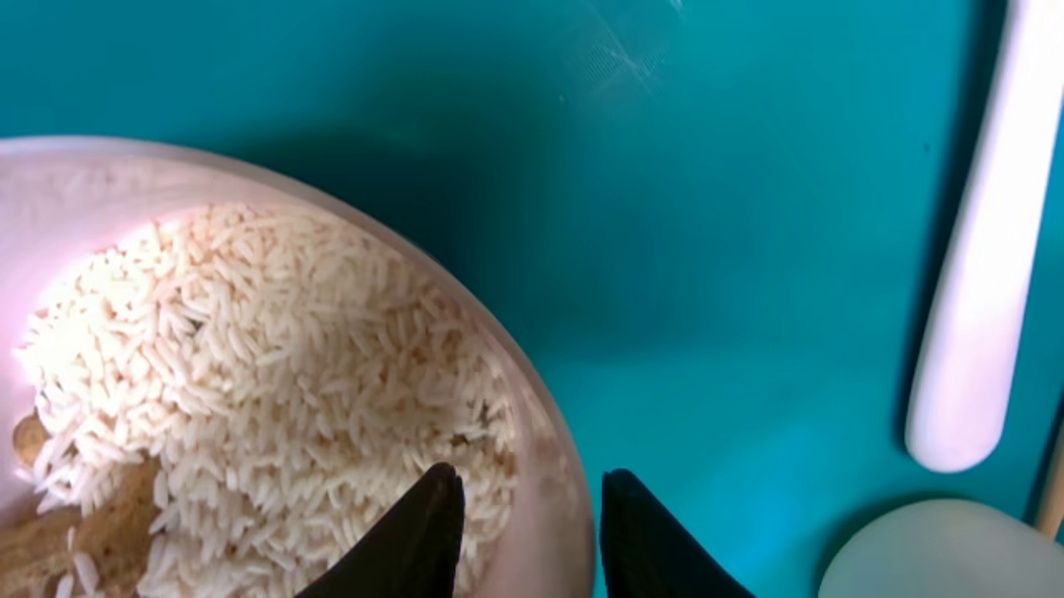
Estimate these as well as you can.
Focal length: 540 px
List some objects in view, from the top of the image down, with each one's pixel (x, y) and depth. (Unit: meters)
- white rice: [288, 374]; 0.105 m
- white plastic handle: [963, 379]; 0.121 m
- white round object: [946, 548]; 0.124 m
- brown wooden stick: [35, 553]; 0.097 m

